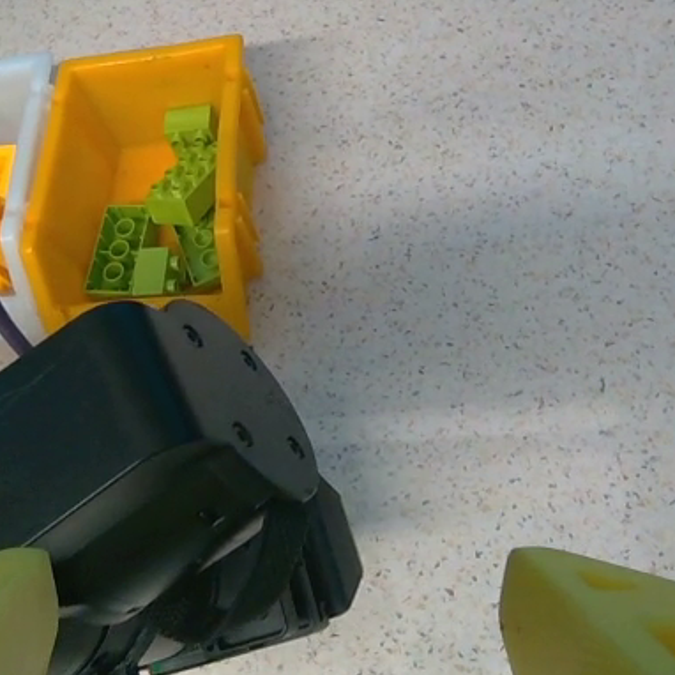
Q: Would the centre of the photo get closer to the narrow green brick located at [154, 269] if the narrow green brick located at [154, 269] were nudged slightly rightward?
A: yes
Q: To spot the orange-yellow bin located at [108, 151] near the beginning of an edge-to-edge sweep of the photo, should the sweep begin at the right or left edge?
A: left
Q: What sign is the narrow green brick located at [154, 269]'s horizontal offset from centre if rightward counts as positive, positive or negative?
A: negative
